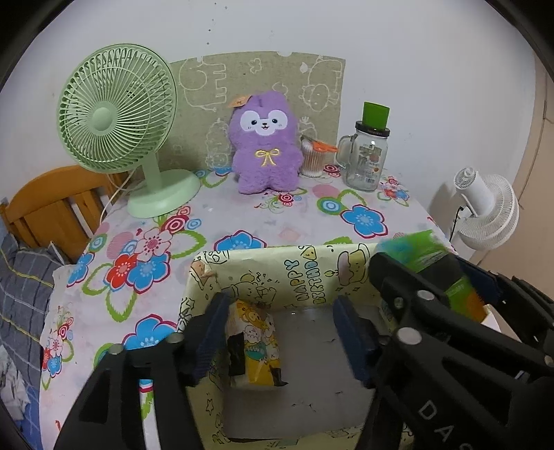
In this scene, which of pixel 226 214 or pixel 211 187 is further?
pixel 211 187

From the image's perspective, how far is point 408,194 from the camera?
0.426m

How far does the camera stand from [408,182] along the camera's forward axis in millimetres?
575

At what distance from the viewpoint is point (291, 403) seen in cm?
15.1

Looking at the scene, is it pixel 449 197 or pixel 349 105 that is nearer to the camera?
pixel 349 105

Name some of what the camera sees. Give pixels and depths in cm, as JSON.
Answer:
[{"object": "purple plush animal", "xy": [265, 142], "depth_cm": 35.2}, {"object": "mint-green desk fan", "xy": [118, 114], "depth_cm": 18.2}, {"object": "bench", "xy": [242, 215], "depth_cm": 34.9}, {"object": "pale yellow cartoon-printed box", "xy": [305, 273], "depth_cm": 17.1}, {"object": "green lid", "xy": [376, 116], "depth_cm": 31.4}]

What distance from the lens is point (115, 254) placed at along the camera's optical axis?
0.277 meters

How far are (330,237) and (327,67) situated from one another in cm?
38.0

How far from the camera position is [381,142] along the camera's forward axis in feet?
1.125

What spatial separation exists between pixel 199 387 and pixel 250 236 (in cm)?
23.0

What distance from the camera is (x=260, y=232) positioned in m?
0.319

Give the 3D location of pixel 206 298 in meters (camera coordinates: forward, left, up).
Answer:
(0.151, 0.055, -0.043)

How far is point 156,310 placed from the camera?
0.217 metres

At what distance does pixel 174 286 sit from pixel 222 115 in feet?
1.226

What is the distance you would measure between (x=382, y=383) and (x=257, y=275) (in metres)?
0.133

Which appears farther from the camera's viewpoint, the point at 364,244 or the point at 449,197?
the point at 449,197

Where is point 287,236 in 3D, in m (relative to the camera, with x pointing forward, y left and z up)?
(0.313, -0.013, 0.007)

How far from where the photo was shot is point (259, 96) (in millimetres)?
367
